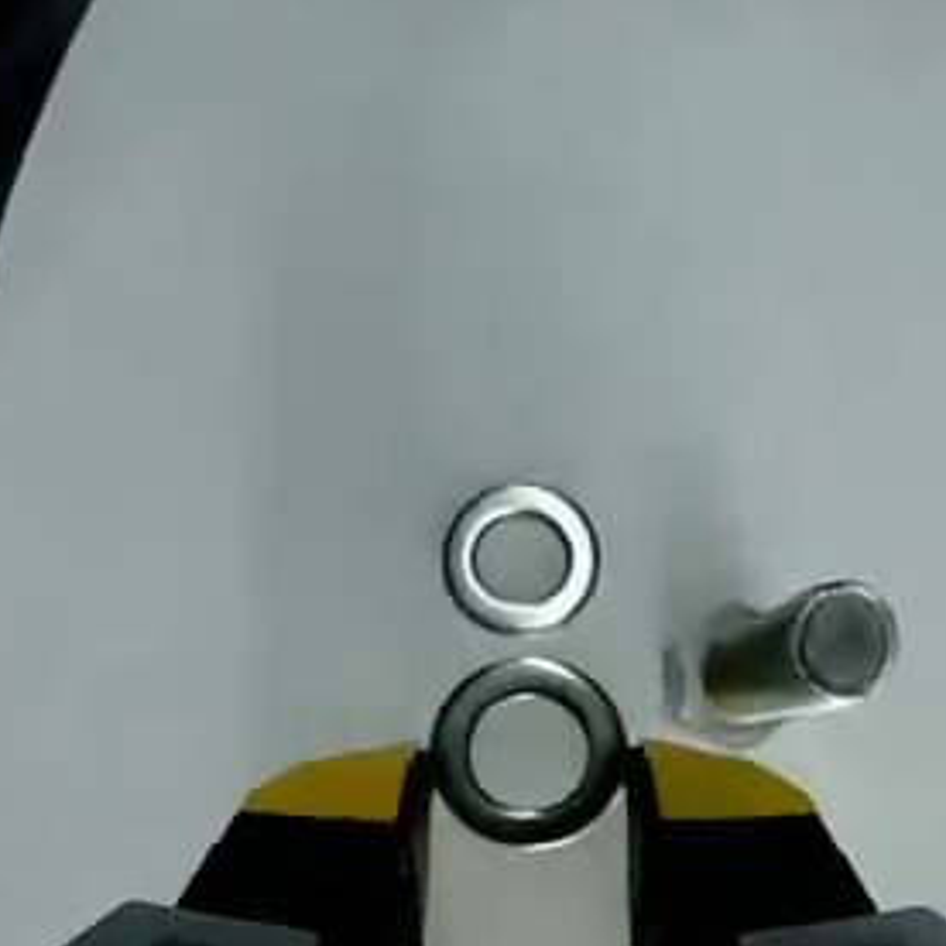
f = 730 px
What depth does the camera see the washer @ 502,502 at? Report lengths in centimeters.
17.4 cm

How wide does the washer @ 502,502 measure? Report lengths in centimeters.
3.6 cm

